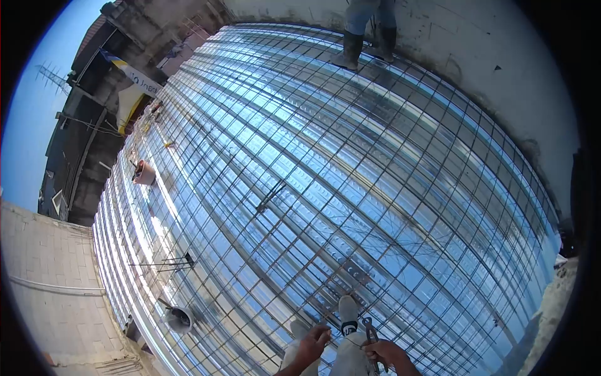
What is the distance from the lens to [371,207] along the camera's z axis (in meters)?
1.049

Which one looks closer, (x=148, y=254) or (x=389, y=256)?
(x=389, y=256)

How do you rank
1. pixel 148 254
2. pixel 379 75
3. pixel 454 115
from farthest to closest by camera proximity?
pixel 148 254 > pixel 379 75 > pixel 454 115

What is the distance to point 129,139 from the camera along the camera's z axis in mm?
2225

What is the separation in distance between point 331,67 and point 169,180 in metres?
1.793

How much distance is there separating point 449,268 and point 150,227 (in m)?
2.544

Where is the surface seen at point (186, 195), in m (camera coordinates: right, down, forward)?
(-0.908, -0.015, 1.464)

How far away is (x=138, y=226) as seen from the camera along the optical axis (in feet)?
5.516

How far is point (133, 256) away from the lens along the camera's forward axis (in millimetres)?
1560

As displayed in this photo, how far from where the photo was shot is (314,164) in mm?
1209

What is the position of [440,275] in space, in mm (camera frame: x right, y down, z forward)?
(867, 460, 803)

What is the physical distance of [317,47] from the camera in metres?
1.423

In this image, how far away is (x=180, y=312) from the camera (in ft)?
3.628

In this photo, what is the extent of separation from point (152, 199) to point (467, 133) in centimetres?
291.1

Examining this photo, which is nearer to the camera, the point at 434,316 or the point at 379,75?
the point at 434,316

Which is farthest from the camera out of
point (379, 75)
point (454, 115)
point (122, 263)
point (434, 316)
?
point (122, 263)

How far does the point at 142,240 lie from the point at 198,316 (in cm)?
111.1

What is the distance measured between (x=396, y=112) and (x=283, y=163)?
34.52 inches

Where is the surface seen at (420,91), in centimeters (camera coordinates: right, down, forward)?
(97.2, -80.0, 105.5)

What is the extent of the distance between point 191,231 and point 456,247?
1.886 metres

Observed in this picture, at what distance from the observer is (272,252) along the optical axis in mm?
1165

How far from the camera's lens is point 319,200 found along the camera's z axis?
112.5 cm

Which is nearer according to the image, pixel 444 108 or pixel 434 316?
pixel 434 316
